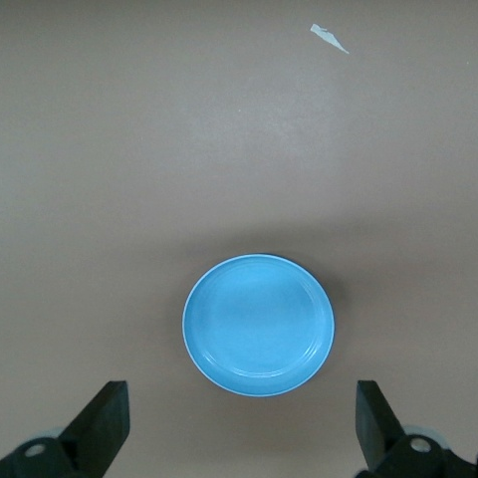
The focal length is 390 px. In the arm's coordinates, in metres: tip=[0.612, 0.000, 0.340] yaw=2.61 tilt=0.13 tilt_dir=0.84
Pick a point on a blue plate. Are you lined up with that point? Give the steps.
Blue plate: at (258, 324)
Where the gripper would land: (266, 235)
Offset right in the picture ≈ -0.013 m
Offset up in the picture ≈ -0.119 m
Picture right, in the arm's axes = (cos(yaw), sin(yaw)) = (cos(2.61), sin(2.61)) = (-0.862, 0.507)
Picture up, in the arm's axes = (-sin(yaw), cos(yaw)) = (-0.507, -0.862)
Move = offset right × picture right + offset up × picture up = -0.013 × (-0.862, 0.507) + (-0.119) × (-0.507, -0.862) = (0.072, 0.096) m
Target = tip + move = (0.612, 0.000) + (0.072, 0.096) = (0.684, 0.096) m
Length of the move = √(0.072² + 0.096²) = 0.120 m
Lined up (within 0.02 m)? 0.120 ≥ 0.02, so no
